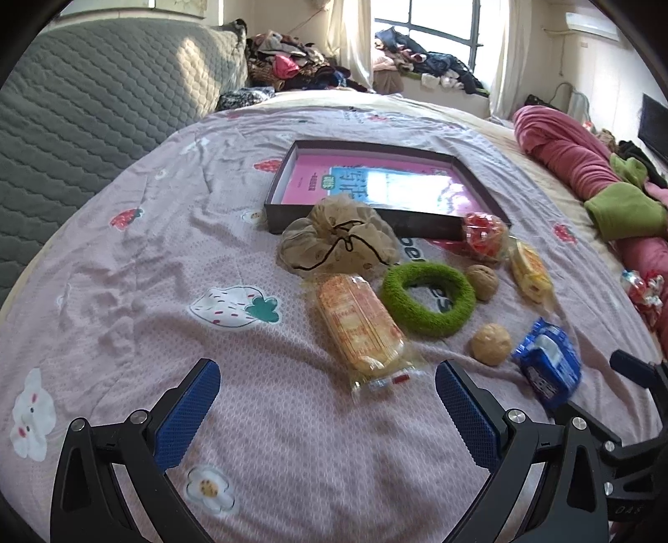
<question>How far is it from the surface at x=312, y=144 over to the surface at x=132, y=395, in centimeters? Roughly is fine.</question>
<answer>Approx. 45 centimeters.</answer>
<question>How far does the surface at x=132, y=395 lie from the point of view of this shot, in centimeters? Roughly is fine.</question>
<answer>Approx. 13 centimeters.</answer>
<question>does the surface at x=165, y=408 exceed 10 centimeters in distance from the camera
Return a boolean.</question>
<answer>False</answer>
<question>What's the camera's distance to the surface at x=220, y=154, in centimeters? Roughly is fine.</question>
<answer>Approx. 44 centimeters.</answer>
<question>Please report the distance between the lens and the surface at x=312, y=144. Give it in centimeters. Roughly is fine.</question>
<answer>Approx. 41 centimeters.</answer>
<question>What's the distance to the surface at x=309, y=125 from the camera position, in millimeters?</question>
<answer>Approx. 544 millimeters.</answer>
